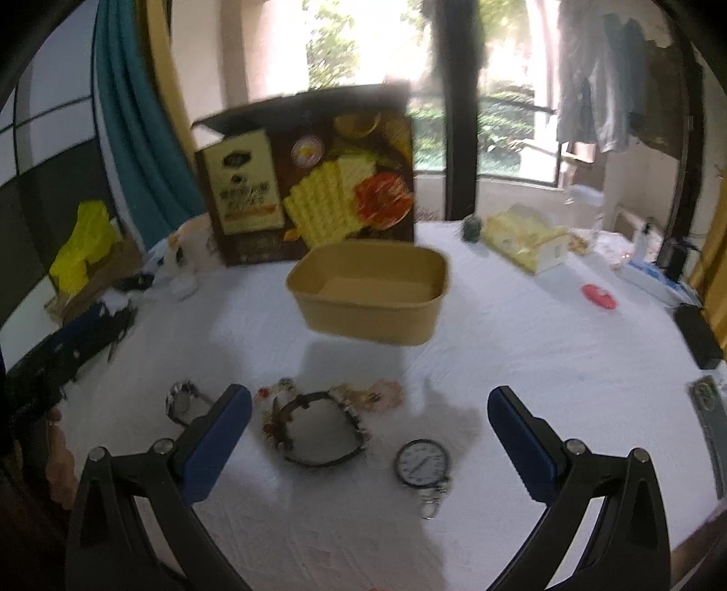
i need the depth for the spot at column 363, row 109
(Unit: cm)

29.3 cm

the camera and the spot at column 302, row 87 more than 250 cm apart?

no

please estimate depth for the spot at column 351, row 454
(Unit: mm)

186 mm

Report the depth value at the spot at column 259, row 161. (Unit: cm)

32.8 cm

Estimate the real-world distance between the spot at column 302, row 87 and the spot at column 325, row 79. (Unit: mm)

186 mm

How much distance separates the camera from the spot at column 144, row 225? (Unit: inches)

21.1 in

